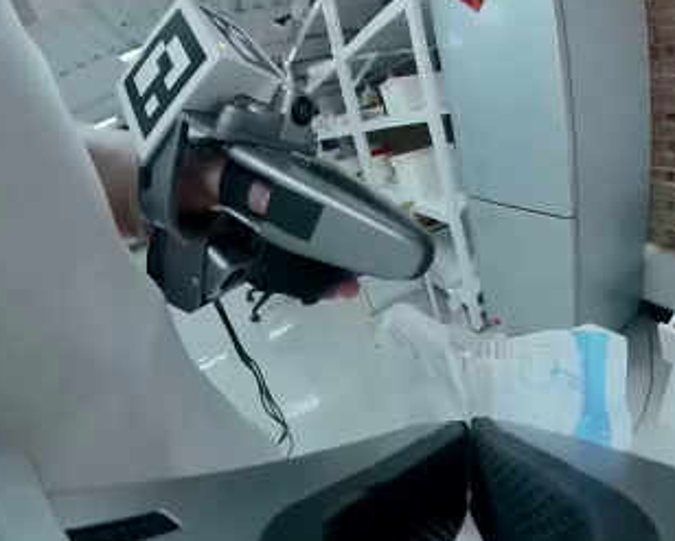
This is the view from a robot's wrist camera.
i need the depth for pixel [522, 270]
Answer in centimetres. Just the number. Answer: 103.2
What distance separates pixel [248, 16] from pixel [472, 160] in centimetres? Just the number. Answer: 437.2
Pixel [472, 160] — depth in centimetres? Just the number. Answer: 105.1
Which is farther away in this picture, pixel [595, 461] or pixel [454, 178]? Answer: pixel [454, 178]
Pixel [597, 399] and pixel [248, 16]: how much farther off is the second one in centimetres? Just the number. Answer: 376.0
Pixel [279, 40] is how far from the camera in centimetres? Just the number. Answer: 348.3
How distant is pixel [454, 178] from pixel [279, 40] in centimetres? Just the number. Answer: 341.2
